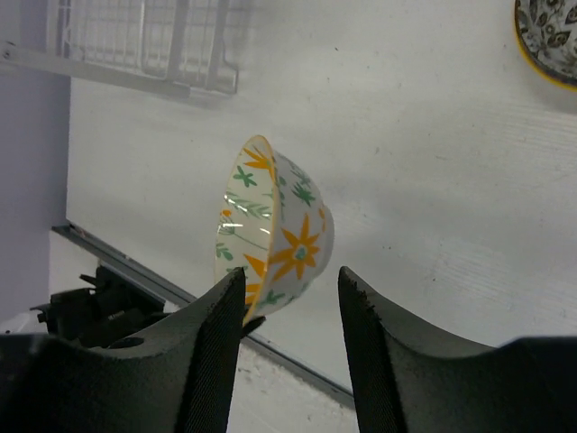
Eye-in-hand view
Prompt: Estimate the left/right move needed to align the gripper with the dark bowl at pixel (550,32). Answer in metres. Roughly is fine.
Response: Right by 0.17 metres

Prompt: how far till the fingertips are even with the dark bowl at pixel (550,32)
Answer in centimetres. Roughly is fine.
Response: 16 centimetres

